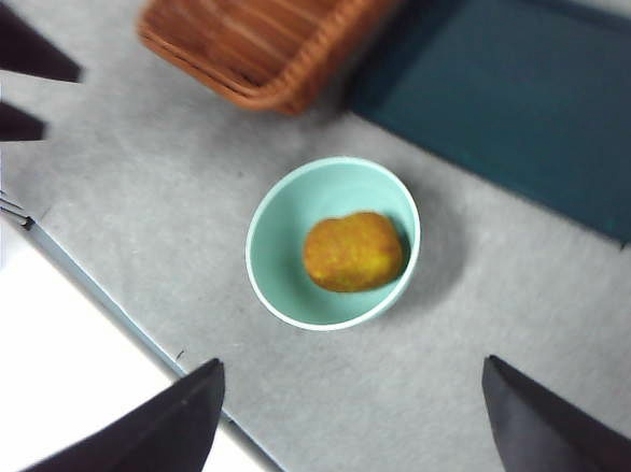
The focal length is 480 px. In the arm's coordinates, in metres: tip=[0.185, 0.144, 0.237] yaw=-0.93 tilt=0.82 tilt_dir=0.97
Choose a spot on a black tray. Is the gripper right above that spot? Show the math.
Black tray: at (537, 119)
Where the gripper would land: (460, 425)
Offset right in the image: about 0.072 m
Offset up in the image: about 0.208 m
Image right, in the arm's axes = (cos(yaw), sin(yaw)) = (cos(-0.93), sin(-0.93)) = (0.598, -0.802)
Image up, in the arm's axes = (-sin(yaw), cos(yaw)) = (0.802, 0.598)
Move = offset right * image right + offset up * image up = 0.072 * (0.598, -0.802) + 0.208 * (0.802, 0.598) = (0.210, 0.067) m
Goal = tip + move = (0.185, 0.144) + (0.210, 0.067) = (0.395, 0.211) m
Distance to move = sqrt(0.210^2 + 0.067^2) = 0.220 m
Lined up (within 0.02 m)? 0.220 >= 0.02, so no
